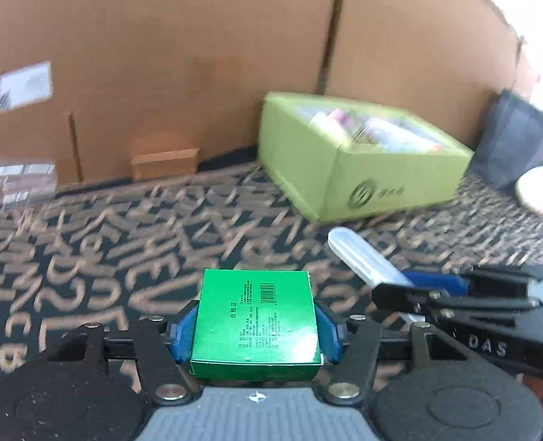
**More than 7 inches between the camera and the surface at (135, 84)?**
yes

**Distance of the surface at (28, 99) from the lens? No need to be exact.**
8 inches

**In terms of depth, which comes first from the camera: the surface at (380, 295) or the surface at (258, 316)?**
the surface at (258, 316)

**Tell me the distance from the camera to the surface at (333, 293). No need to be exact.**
9 inches

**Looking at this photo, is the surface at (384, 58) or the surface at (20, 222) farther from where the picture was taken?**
the surface at (384, 58)

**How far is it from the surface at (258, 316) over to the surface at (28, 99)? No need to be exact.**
13 inches

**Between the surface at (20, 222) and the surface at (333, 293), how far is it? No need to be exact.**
12 inches

